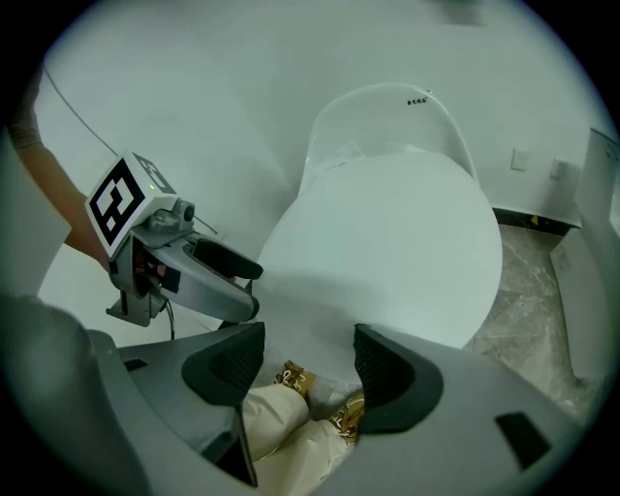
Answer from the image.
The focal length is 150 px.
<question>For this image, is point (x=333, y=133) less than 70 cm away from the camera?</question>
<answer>Yes.</answer>
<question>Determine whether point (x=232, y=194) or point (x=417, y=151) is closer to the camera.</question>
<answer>Point (x=417, y=151).</answer>
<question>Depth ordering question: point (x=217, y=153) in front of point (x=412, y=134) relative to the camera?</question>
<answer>No.</answer>
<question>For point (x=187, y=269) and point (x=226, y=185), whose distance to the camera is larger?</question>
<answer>Point (x=226, y=185).</answer>
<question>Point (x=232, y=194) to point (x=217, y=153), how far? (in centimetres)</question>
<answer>Around 23.1 cm.</answer>
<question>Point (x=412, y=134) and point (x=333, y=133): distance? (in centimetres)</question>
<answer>Around 21.2 cm.</answer>
